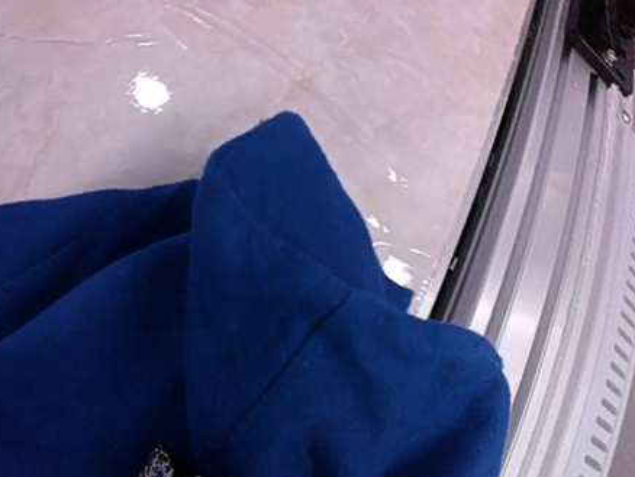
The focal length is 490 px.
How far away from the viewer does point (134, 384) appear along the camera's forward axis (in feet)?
0.385

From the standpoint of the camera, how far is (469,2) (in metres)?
0.267

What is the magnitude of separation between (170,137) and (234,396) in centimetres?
10.9

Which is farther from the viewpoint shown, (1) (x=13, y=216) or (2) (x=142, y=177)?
(2) (x=142, y=177)

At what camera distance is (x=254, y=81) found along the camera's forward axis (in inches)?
7.46

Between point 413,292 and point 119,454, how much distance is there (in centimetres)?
12.4

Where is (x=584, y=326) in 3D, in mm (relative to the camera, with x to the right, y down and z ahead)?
(138, 44, 235)

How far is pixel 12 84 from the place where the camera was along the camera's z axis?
0.148 meters

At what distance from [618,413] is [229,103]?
0.820 ft

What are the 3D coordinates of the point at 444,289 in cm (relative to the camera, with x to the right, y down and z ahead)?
(5.2, 2.1, 20.4)

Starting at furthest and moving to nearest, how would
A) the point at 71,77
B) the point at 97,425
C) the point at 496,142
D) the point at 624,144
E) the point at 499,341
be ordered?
the point at 624,144
the point at 496,142
the point at 499,341
the point at 71,77
the point at 97,425

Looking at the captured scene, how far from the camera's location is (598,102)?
30.2 cm

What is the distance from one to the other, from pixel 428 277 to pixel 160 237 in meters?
0.107

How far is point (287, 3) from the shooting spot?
20.8cm

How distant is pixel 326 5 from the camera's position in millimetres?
217

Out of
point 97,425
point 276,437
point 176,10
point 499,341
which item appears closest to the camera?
point 276,437

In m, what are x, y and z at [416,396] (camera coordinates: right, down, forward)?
(0.018, 0.028, 0.088)

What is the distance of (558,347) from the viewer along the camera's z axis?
8.76 inches

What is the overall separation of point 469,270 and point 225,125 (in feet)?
0.386

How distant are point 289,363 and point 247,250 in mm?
22

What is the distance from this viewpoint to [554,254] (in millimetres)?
237

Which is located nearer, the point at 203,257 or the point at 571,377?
the point at 203,257
